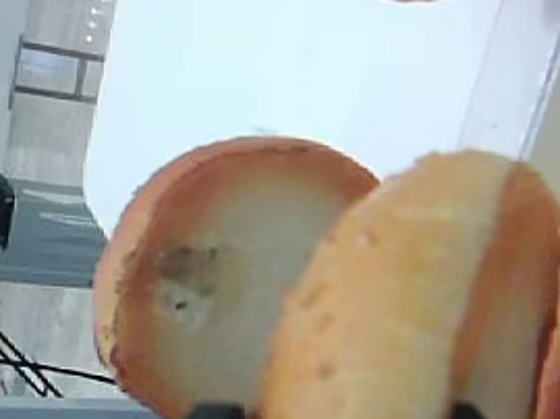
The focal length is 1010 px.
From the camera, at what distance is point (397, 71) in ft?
1.177

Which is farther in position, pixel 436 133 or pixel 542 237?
pixel 436 133

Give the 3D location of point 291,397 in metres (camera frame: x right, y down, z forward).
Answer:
(0.001, 0.019, 0.101)

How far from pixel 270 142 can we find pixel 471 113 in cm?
5.8

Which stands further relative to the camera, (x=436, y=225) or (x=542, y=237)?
(x=542, y=237)

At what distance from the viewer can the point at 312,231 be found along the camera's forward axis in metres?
0.295

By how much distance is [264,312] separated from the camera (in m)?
0.296

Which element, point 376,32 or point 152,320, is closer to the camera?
point 152,320

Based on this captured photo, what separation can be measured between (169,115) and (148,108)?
3.6 cm

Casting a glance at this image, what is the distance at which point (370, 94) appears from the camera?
372 millimetres

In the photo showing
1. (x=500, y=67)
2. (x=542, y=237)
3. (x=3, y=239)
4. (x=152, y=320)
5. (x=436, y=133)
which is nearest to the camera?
(x=542, y=237)

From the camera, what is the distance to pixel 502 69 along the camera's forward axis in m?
0.255

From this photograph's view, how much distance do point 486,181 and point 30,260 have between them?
3.666 ft

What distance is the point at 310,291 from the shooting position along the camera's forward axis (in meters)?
0.111

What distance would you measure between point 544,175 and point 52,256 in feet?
3.327

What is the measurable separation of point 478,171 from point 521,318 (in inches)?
0.92

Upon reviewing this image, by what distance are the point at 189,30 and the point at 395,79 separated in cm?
20.8

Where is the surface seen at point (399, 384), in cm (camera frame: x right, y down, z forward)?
(1.2, 1.7, 9.7)

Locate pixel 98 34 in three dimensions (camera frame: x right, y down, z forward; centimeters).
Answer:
(-63.5, -61.3, 364.6)

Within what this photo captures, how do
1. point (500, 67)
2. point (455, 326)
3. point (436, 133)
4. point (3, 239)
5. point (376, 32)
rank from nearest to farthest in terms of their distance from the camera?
point (455, 326), point (500, 67), point (436, 133), point (376, 32), point (3, 239)

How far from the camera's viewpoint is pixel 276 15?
1.476 feet

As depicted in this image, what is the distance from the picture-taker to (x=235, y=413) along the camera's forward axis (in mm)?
114

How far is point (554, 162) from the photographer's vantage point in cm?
24.6
